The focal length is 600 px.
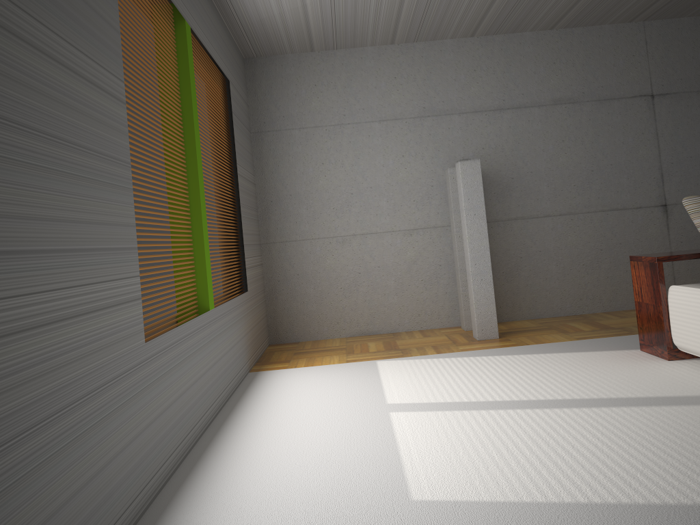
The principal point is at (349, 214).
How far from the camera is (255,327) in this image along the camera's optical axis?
18.6 ft

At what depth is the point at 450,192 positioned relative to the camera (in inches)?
247

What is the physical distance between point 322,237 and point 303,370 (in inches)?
74.5

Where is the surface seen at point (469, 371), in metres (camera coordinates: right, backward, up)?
(0.87, -4.40, -1.15)

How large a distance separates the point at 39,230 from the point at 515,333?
482cm

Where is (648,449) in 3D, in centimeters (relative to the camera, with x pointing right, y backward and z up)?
(130, -263, -103)

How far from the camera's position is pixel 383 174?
6.60 metres

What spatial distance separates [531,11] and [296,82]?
100 inches

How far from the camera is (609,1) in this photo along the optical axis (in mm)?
5988

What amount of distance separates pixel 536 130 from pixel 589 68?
0.91 m

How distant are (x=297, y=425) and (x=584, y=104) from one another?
493 cm

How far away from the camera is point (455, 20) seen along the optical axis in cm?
609

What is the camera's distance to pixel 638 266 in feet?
14.6

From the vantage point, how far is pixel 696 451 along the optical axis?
101 inches

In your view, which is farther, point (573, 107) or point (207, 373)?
point (573, 107)

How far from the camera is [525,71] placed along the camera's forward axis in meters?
6.67

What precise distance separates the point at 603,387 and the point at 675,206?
3.74 meters

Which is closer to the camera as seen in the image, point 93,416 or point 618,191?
point 93,416

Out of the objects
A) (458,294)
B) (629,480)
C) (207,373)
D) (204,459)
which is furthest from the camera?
(458,294)

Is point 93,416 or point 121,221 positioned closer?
point 93,416

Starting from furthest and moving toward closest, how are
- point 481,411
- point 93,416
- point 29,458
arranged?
1. point 481,411
2. point 93,416
3. point 29,458

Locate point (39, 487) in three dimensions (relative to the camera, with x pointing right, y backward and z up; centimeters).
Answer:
(-87, -170, -77)

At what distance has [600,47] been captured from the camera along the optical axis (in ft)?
21.9
